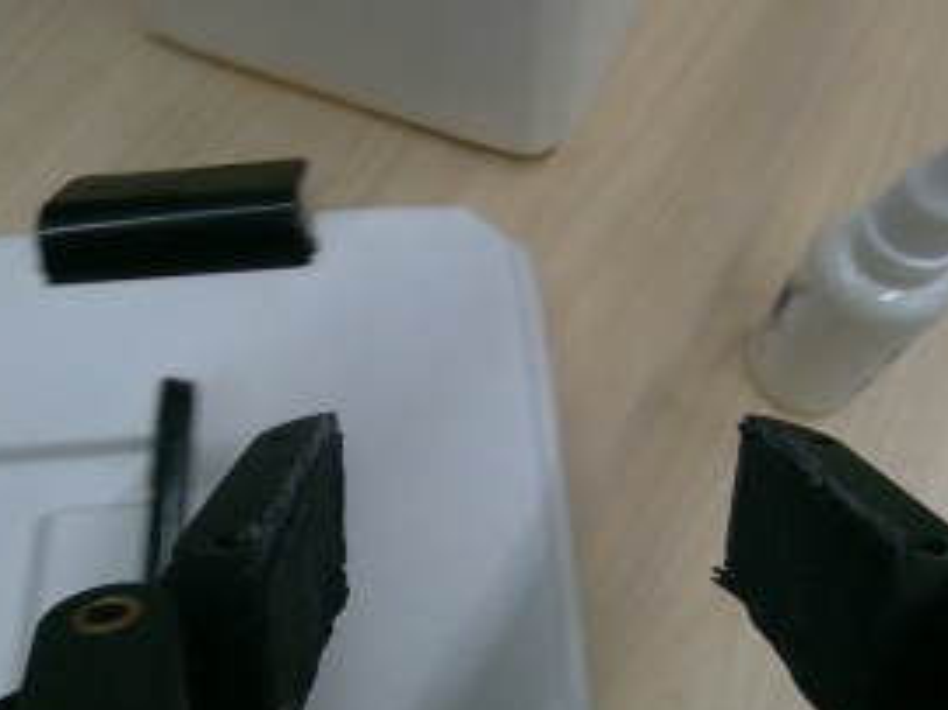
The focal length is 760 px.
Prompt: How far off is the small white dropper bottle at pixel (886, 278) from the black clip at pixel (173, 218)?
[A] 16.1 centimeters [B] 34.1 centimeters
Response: A

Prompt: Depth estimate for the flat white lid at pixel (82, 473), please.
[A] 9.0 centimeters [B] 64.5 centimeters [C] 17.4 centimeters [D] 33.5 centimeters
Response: C

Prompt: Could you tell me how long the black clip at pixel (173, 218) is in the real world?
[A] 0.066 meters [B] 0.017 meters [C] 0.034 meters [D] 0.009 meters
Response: A

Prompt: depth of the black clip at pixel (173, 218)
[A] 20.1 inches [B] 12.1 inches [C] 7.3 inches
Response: C

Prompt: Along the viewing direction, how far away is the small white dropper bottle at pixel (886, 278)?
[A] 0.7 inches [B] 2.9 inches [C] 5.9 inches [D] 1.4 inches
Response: C

